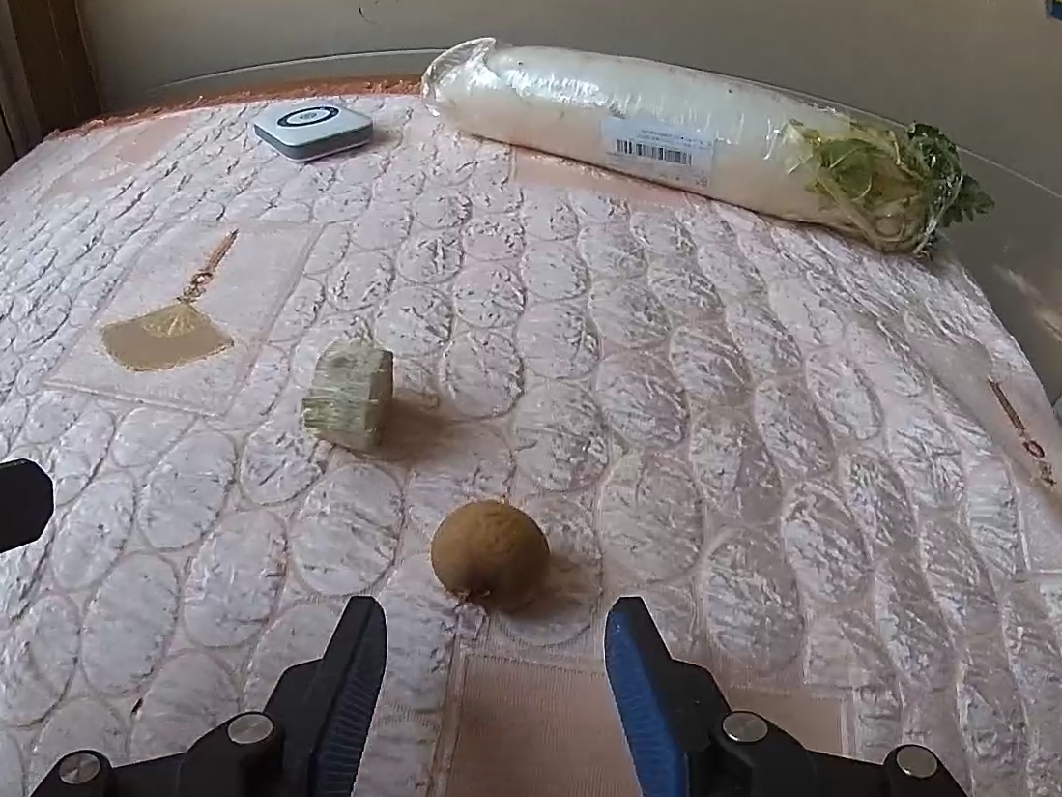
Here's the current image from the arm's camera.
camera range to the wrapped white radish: 0.257 m
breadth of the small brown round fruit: 0.028 m
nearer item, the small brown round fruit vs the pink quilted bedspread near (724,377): the small brown round fruit
